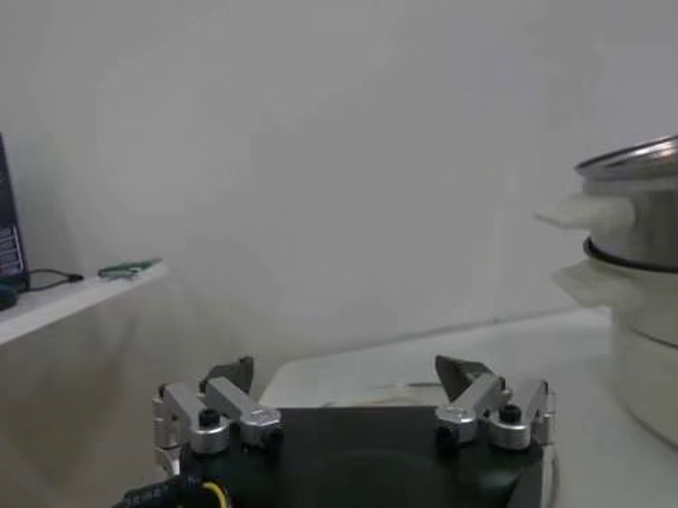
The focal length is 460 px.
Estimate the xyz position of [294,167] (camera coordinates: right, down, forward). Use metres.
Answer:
(-0.068, -0.131, 0.690)

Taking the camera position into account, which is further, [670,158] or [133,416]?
[133,416]

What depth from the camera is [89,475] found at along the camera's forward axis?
85.5 centimetres

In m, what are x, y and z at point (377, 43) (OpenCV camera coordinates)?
(0.054, -0.295, 0.640)

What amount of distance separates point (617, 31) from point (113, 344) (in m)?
0.908

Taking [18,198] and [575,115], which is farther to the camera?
[18,198]

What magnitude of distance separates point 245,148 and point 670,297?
1.866 ft

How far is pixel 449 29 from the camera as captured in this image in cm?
62.2

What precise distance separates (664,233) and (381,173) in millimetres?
414

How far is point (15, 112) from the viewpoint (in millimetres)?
754

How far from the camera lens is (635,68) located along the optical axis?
596 mm

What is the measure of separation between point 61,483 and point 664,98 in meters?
1.205

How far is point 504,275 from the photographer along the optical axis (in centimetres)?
66.8

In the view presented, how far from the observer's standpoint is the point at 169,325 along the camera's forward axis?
77.2cm

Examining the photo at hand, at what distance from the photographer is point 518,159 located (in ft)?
2.093

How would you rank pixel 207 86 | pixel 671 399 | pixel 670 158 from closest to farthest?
pixel 671 399 → pixel 670 158 → pixel 207 86

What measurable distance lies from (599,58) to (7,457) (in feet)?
4.081

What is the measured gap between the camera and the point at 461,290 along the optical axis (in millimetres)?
682

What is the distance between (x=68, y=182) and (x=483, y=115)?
2.235ft

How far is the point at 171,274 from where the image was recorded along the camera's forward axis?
0.755m

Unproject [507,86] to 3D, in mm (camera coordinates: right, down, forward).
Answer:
(228, -227, 623)

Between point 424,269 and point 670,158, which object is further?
point 424,269

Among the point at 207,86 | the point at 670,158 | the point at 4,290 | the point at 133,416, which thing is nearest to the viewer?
the point at 670,158
